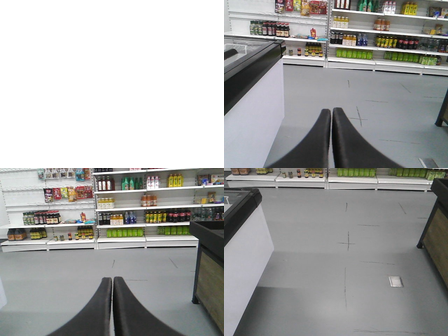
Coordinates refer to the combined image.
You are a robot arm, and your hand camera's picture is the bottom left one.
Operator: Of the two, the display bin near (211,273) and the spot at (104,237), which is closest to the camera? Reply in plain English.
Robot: Of the display bin near (211,273) and the spot at (104,237), nearest the camera position is the display bin near (211,273).
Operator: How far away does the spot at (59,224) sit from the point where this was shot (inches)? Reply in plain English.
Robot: The estimated depth of the spot at (59,224) from the camera is 123.0 inches.
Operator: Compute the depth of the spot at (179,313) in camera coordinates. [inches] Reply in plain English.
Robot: From the viewpoint of this photo, the spot at (179,313) is 57.1 inches away.
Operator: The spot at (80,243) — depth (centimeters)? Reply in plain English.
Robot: Measured from the camera, the spot at (80,243) is 313.4 centimeters away.
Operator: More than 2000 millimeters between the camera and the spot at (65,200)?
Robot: yes
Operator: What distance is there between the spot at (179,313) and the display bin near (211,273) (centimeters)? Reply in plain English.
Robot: distance from the spot at (179,313) to the display bin near (211,273) is roughly 47.6 centimeters
